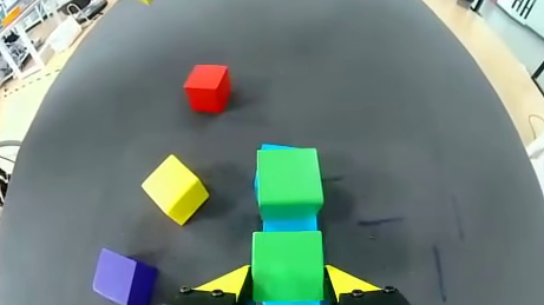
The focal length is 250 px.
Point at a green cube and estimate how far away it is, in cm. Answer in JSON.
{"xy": [287, 258], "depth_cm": 9.6}
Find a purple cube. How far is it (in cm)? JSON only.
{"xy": [125, 280], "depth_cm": 11.1}
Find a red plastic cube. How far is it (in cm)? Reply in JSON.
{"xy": [207, 86], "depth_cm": 17.9}
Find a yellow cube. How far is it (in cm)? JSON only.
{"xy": [172, 186], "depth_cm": 14.0}
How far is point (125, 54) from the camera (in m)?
0.242
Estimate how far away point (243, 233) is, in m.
0.162
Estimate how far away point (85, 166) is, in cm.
17.1
